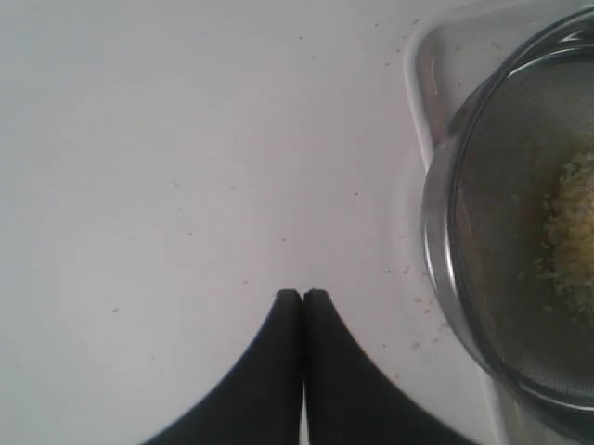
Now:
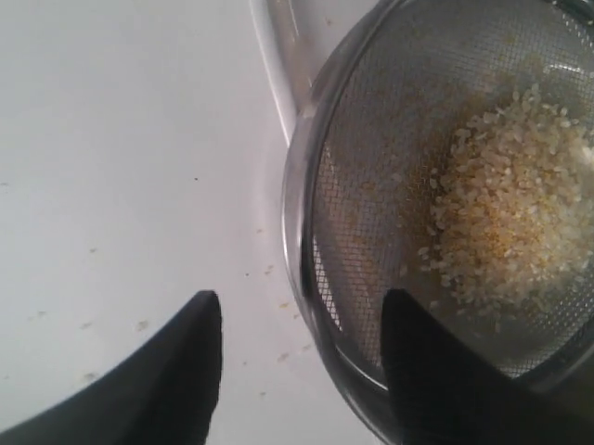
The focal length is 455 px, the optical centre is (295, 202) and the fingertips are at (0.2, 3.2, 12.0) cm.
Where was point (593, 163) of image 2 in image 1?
out of view
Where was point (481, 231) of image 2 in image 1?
[589, 246]
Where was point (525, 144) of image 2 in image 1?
out of view
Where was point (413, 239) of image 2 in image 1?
[528, 251]
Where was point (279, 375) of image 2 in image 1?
[413, 361]
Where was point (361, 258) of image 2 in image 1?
[482, 265]
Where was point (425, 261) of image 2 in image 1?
[540, 270]
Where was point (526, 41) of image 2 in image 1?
out of view
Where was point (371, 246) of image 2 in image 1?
[493, 255]
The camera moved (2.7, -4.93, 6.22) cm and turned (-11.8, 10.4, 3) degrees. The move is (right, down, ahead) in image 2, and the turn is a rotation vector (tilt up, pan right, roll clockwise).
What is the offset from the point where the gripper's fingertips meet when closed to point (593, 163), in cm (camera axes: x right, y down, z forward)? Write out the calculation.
Same point in image 1: out of view, so can't triangulate
Depth ≈ 21.2 cm
Right of the camera ≈ 13.7 cm
Down from the camera ≈ -1.8 cm
From the fingertips = (right, down, depth) - fingertips = (13.7, -1.8, 21.2) - (0.2, 3.2, 12.0) = (13.5, -5.0, 9.2) cm
Would closing now pinch that exact spot? no
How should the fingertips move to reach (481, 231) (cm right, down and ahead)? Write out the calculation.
Same point in image 1: (589, 246)
Lens distortion: small
Corrected for the turn = (589, 246) rotated by (11.8, -10.4, -3) degrees = (483, 140)
Shift in y = 140 - 231 = -91 px
Pixels from centre = 140 - 202 = -62 px
Depth = (focal length · move down - pixels from centre · move ahead) / shift = (455 · (-4.93) - (-62) · 6.22) / (-91) = (-2243.15 - (-385.64)) / (-91) = -1857.51 / (-91) = 20.4 cm
Right of the camera = (x - centre x) · depth / focal length = (481 - 295) · 20.4 / 455 = 8.3 cm
Down from the camera = (y - centre y) · depth / focal length = (231 - 202) · 20.4 / 455 = 1.3 cm
From the fingertips = (right, down, depth) - fingertips = (8.3, 1.3, 20.4) - (0.2, 3.2, 12.0) = (8.1, -1.9, 8.4) cm
Would closing now pinch that exact spot? no
